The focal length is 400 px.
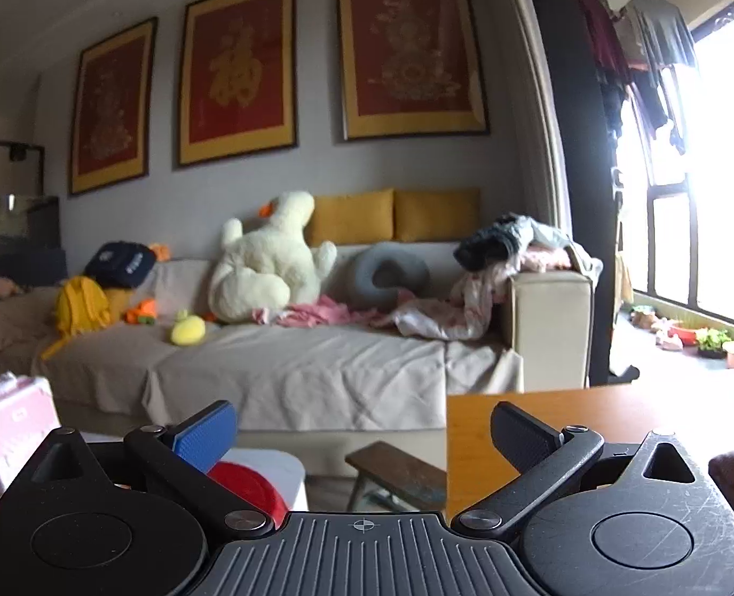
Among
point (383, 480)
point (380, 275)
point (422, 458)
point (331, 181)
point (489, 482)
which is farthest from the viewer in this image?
point (331, 181)

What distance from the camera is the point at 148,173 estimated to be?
1.942 m

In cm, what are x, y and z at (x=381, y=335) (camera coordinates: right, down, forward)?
(4.6, 11.7, 123.4)

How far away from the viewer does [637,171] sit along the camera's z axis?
3.133 metres

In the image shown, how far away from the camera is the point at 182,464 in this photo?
78mm

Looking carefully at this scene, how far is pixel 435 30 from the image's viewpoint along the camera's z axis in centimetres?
164.9

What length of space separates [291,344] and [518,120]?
1.254m

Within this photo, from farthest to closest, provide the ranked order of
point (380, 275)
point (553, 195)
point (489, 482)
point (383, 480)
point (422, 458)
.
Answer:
point (380, 275) > point (553, 195) > point (422, 458) > point (383, 480) > point (489, 482)

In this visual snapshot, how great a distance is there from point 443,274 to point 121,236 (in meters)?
1.817

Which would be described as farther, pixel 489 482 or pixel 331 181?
pixel 331 181

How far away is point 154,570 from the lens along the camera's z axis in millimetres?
43

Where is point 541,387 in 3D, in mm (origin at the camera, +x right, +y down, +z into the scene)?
(486, 246, 1021)

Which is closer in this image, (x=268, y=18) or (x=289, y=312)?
(x=289, y=312)

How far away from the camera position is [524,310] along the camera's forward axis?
3.278 ft

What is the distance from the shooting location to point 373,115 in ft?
5.792

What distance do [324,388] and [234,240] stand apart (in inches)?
34.95

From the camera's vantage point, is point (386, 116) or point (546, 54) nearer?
point (546, 54)

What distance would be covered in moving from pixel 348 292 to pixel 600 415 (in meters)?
1.177

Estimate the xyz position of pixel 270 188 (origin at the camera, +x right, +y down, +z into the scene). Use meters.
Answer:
(-0.474, -0.540, 1.881)

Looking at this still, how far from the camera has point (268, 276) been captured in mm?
1564

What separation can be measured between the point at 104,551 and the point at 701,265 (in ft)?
11.558

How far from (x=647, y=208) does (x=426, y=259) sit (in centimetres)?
297.0

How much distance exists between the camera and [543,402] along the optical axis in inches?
21.58
